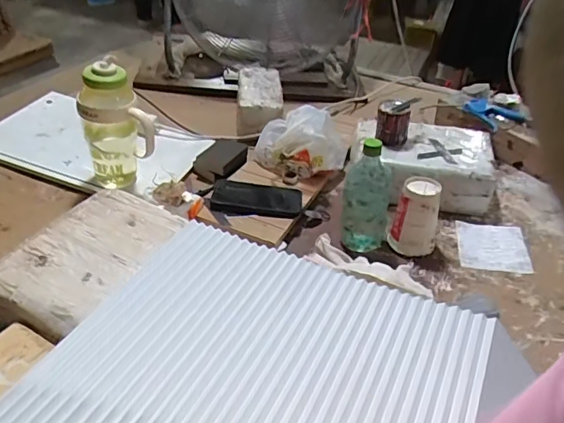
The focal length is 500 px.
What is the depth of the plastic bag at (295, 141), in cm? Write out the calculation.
Opposite edges: (254, 147), (347, 147)
Actual size ≈ 19.5 cm
Size in pixels = 347 - 254 = 93 px
Depth = focal length · actual size / size in pixels = 500 · 19.5 / 93 = 104.8 cm
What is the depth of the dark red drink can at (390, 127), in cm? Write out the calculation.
Opposite edges: (393, 99), (393, 148)
Actual size ≈ 9.8 cm
Size in pixels = 148 - 99 = 49 px
Depth = focal length · actual size / size in pixels = 500 · 9.8 / 49 = 100.0 cm
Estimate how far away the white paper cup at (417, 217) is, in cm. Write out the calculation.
Opposite edges: (418, 176), (408, 257)
Actual size ≈ 14.5 cm
Size in pixels = √((418 - 408)² + (257 - 176)²) = 82 px
Depth = focal length · actual size / size in pixels = 500 · 14.5 / 82 = 88.4 cm
